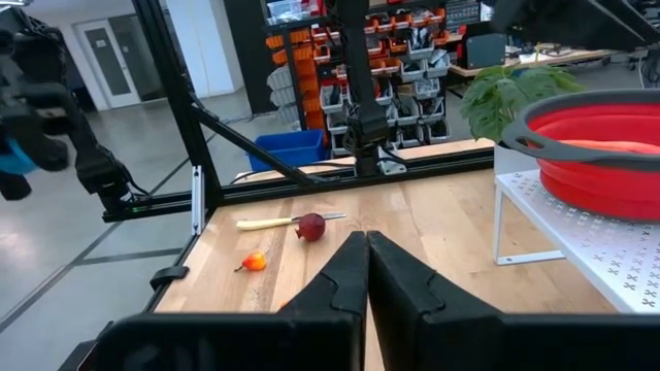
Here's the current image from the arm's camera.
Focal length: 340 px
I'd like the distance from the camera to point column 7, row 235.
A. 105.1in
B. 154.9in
A
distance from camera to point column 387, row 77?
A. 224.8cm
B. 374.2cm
A
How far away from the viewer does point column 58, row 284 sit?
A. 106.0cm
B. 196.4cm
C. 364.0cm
B
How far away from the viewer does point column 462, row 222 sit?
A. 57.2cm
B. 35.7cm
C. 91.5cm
A
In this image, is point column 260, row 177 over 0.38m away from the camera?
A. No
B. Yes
B
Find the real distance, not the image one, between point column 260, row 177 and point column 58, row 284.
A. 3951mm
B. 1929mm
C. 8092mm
B
